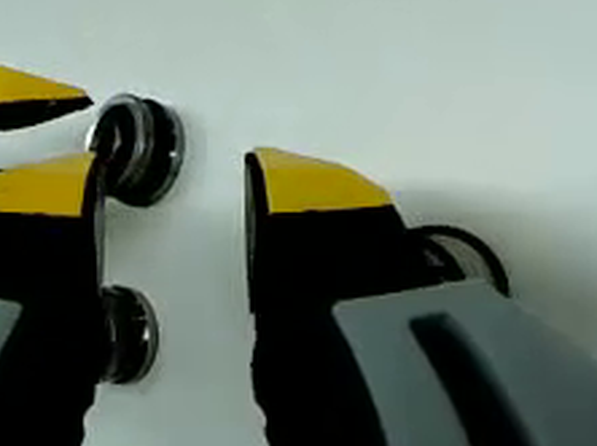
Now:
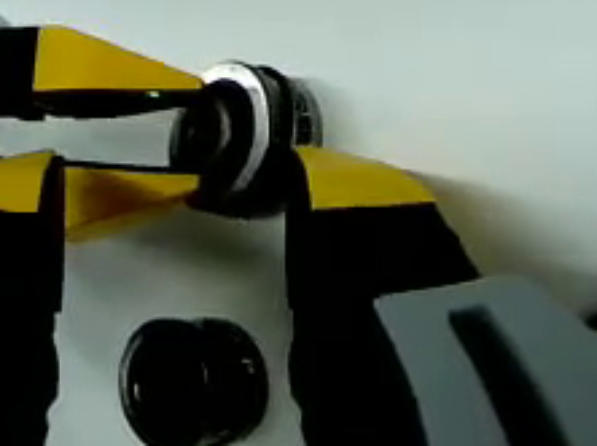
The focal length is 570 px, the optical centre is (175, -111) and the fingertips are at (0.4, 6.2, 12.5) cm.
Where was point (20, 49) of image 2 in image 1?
out of view
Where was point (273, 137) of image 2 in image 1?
[148, 147]
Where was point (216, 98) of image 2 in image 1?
[112, 118]
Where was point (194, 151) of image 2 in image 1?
[98, 153]
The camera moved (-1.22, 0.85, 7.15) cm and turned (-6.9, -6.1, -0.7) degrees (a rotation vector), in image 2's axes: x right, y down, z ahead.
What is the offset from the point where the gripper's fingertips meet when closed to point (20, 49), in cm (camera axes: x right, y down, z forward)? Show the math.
In image 1: out of view, so can't triangulate
Depth by eye ≈ 15.5 cm
Right of the camera ≈ -4.5 cm
Down from the camera ≈ 4.6 cm
Offset = (right, down, depth) - fingertips = (-4.5, 4.6, 15.5) - (0.4, 6.2, 12.5) = (-4.9, -1.6, 3.0) cm
Is that point where the fingertips would close? no
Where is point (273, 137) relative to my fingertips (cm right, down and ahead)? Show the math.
In image 1: (148, 147)
Lens distortion: too large to triangulate
Depth by eye ≈ 12.4 cm
Right of the camera ≈ 2.3 cm
Down from the camera ≈ 5.9 cm
Offset = (right, down, depth) - fingertips = (2.3, 5.9, 12.4) - (0.4, 6.2, 12.5) = (1.9, -0.3, -0.1) cm
Is that point where the fingertips would close? yes
